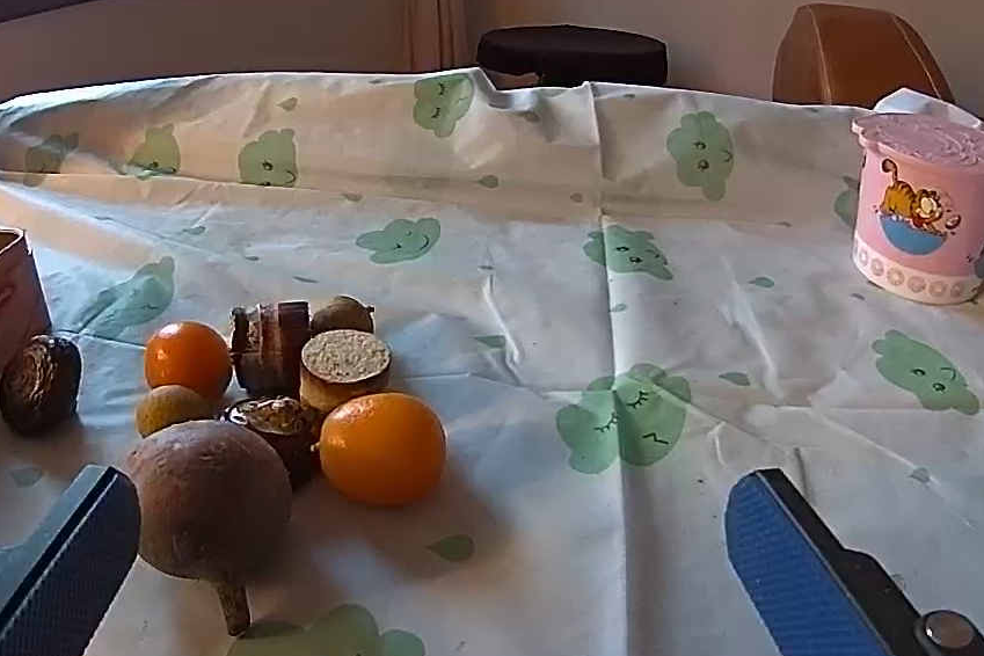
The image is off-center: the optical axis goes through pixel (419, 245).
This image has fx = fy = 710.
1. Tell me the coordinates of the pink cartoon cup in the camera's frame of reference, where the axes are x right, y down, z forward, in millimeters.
255, -43, 293
